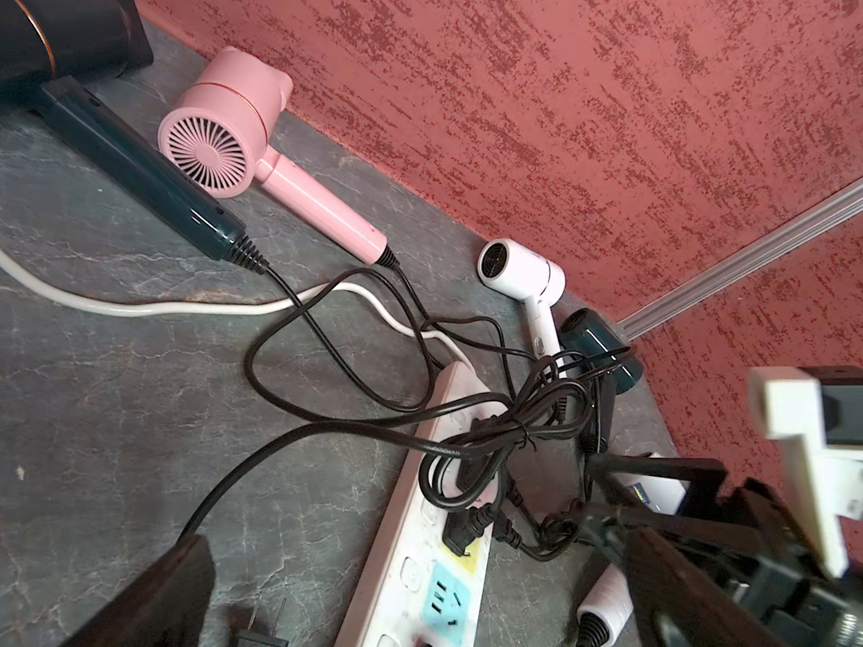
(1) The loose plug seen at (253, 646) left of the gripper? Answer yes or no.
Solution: yes
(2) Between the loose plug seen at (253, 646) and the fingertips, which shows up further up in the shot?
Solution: the fingertips
